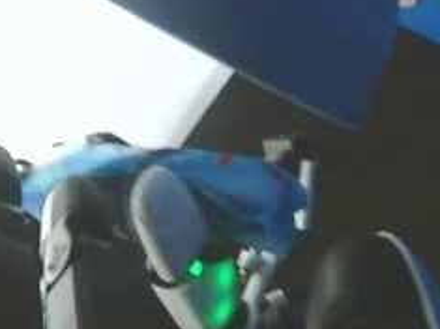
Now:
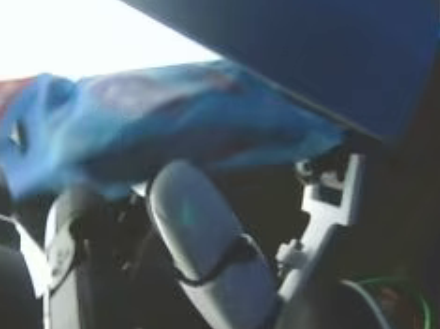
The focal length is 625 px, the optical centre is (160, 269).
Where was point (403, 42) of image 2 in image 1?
[362, 23]
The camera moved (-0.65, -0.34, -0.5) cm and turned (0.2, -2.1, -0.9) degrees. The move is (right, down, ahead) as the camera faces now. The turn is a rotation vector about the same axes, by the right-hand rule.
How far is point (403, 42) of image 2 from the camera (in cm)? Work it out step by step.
Same point in image 1: (362, 23)
Lens distortion: small
Corrected for the turn = (362, 23) rotated by (-0.2, 2.1, 0.9) degrees = (391, 26)
Parallax in y = 26 − 42 = -16 px
Pixels from centre = 26 − 269 = -243 px
Depth = (focal length × move down − pixels from centre × move ahead) / parallax = (625 × (-0.34) − (-243) × (-0.5)) / (-16) = (-212.5 − 121.5) / (-16) = -334 / (-16) = 20.9 cm
